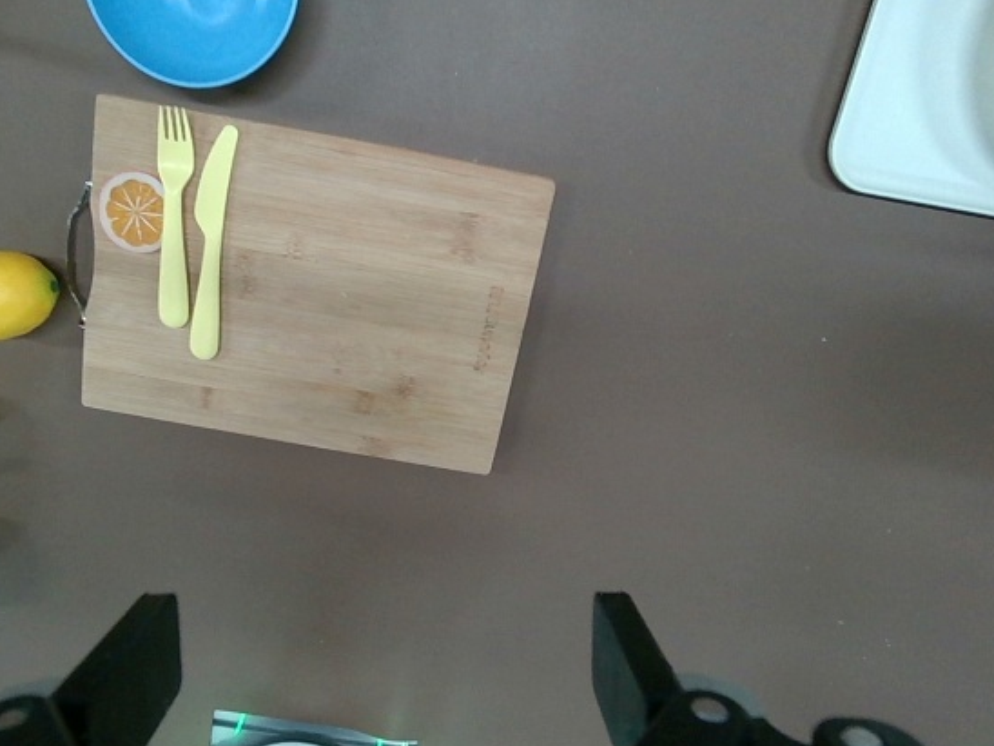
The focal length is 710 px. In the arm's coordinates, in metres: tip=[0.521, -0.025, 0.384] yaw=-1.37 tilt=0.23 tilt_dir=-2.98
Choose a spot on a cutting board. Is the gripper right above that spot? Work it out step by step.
Cutting board: pixel (380, 265)
Going straight down, the gripper lands at: (420, 267)
Offset right in the image ≈ -0.029 m
Offset up in the image ≈ 0.003 m
Image right, in the arm's axes = (cos(yaw), sin(yaw)) = (cos(-1.37), sin(-1.37)) = (0.199, -0.980)
Image up, in the arm's axes = (-sin(yaw), cos(yaw)) = (0.980, 0.199)
Move = offset right * image right + offset up * image up = -0.029 * (0.199, -0.980) + 0.003 * (0.980, 0.199) = (-0.003, 0.029) m
Goal = tip + move = (0.521, -0.025) + (-0.003, 0.029) = (0.518, 0.004) m
Distance to move = sqrt((-0.003)^2 + 0.029^2) = 0.029 m
Lined up (within 0.02 m)? 0.029 >= 0.02, so no
